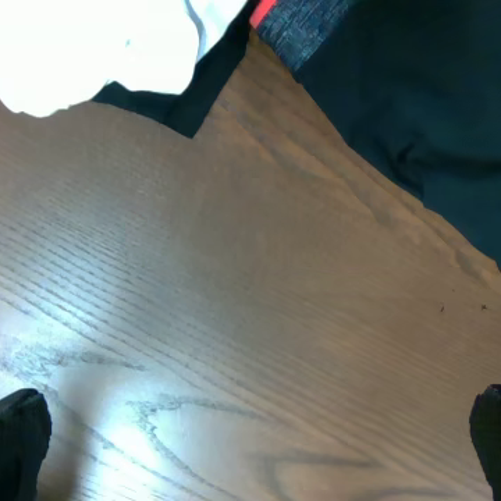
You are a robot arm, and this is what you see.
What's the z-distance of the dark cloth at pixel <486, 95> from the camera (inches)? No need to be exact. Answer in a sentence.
It's about 13 inches away.
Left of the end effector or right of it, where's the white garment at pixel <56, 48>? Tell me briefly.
My answer: left.
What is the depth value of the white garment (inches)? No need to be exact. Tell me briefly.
Close to 10 inches.
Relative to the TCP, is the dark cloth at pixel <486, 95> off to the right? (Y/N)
Y
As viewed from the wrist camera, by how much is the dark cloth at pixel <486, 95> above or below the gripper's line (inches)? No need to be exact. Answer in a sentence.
Offset is 1 inch up.
